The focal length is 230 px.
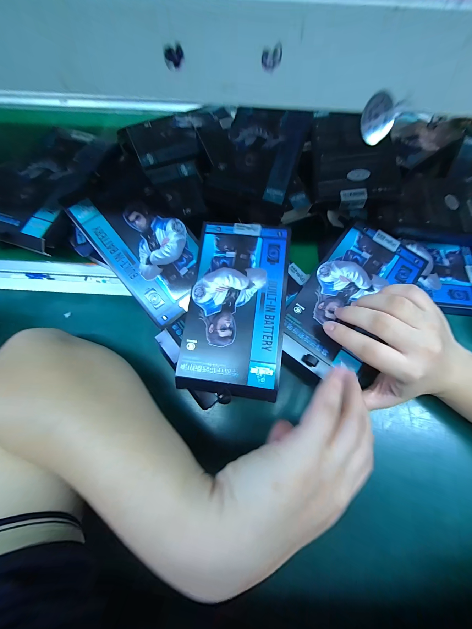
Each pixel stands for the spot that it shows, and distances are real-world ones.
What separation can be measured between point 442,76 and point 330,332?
16.5 cm

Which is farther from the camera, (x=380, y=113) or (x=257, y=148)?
(x=257, y=148)

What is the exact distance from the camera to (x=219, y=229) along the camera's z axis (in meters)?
0.25

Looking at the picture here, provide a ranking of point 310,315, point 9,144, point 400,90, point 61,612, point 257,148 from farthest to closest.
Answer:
point 9,144, point 257,148, point 310,315, point 61,612, point 400,90

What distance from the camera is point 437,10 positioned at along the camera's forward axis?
9.5 centimetres

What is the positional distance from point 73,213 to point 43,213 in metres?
0.04

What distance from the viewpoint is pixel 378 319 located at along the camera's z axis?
18.6cm

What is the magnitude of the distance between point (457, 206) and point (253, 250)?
0.877ft

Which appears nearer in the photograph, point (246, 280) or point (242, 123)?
point (246, 280)

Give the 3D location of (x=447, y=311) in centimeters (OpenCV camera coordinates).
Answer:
(24.0, -0.3, 26.6)

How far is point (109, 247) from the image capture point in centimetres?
24.9

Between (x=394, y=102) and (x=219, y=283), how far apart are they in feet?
0.55

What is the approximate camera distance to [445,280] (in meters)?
0.27

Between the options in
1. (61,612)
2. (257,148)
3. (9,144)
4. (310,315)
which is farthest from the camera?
(9,144)

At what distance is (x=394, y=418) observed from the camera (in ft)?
0.78

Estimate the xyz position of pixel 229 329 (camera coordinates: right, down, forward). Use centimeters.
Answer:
(-0.6, 1.4, 22.1)

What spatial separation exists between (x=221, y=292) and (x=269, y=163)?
0.17 metres

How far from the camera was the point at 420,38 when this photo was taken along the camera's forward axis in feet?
0.34

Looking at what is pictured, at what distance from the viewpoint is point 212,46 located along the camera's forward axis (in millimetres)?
108

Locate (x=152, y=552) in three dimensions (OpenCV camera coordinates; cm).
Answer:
(-4.0, 11.5, 11.3)

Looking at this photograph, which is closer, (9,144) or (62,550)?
(62,550)

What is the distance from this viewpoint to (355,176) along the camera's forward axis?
0.903 ft

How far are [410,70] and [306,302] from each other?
0.17 meters
